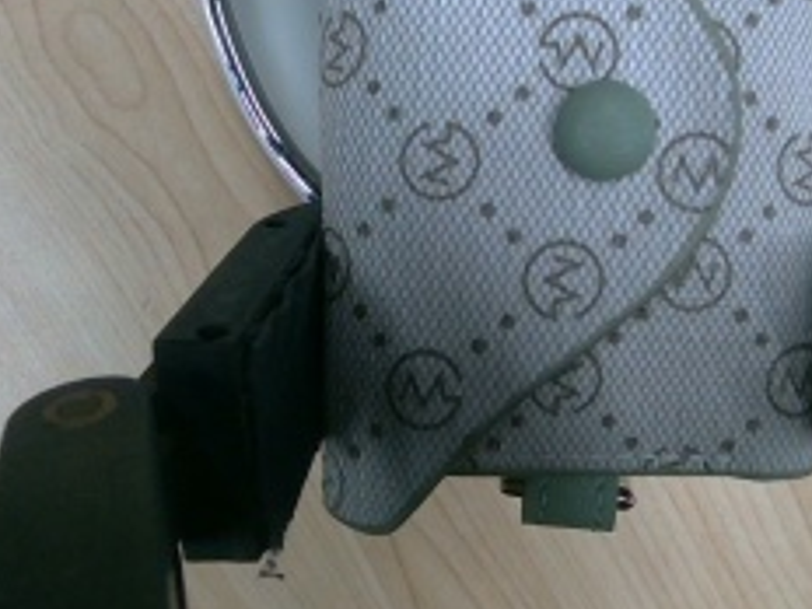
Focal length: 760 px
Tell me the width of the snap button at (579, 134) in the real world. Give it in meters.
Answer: 0.010 meters
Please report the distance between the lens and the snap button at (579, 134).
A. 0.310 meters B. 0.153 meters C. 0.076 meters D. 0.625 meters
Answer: C
